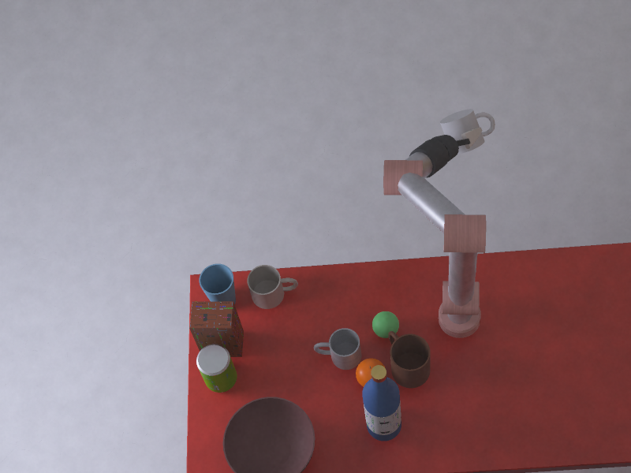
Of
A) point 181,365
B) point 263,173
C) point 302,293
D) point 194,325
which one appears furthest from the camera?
point 263,173

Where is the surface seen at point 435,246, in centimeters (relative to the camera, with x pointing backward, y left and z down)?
(-359.0, -38.1, 3.1)

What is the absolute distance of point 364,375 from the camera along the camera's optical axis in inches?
97.24

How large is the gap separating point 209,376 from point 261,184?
1.388 metres

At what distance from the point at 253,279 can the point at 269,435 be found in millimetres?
370

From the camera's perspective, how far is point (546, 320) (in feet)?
8.390

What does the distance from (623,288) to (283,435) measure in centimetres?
84.0

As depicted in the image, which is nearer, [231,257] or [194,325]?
[194,325]

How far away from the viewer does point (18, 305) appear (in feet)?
11.873

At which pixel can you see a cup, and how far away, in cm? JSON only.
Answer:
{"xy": [218, 283], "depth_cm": 263.2}

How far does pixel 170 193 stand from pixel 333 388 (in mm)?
1437

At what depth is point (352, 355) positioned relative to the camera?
2.485 metres

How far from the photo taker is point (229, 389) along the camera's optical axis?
253.9 centimetres

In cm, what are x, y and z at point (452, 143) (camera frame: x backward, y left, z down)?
(-240.9, -29.1, -19.9)

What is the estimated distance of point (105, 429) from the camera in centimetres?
338.9

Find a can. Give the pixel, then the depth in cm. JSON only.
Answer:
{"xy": [217, 368], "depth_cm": 245.1}

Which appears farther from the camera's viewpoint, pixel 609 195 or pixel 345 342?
pixel 609 195

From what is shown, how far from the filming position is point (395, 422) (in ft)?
7.807

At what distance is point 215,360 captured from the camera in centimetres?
246.1
